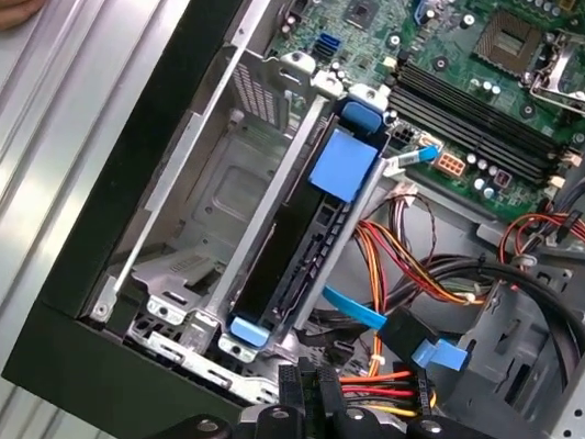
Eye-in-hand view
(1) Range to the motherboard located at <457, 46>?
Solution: The camera is 12.9 inches from the motherboard located at <457, 46>.
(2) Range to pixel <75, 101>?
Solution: The camera is 13.5 inches from pixel <75, 101>.
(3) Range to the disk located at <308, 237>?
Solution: The camera is 7.5 inches from the disk located at <308, 237>.
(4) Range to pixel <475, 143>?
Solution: The camera is 12.7 inches from pixel <475, 143>.
